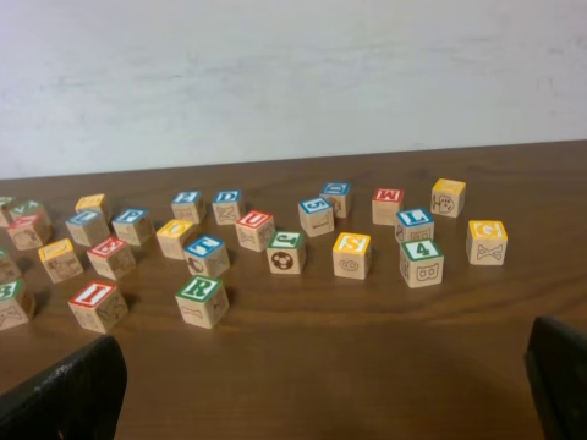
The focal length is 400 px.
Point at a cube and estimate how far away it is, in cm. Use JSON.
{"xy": [352, 243], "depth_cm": 36.3}
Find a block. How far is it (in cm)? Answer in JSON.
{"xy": [203, 303], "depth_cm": 31.7}
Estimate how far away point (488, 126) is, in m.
0.58
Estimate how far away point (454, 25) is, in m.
0.51
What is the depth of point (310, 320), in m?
0.33
